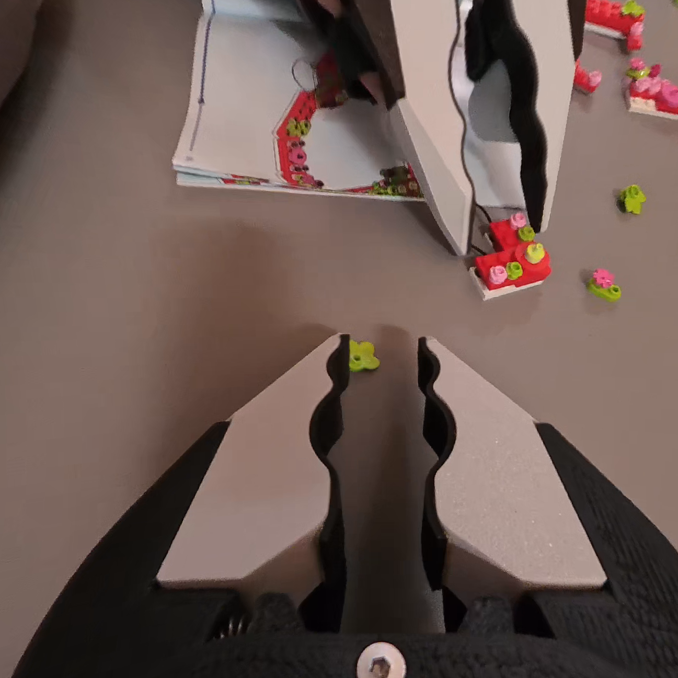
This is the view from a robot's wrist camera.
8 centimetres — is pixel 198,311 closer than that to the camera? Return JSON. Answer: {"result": false}
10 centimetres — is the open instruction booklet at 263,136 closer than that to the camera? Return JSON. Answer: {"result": false}
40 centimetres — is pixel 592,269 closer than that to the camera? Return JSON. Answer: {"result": true}
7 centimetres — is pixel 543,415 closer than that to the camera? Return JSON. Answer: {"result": false}
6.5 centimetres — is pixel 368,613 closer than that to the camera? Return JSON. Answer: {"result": false}
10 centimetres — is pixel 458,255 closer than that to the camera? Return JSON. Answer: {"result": false}
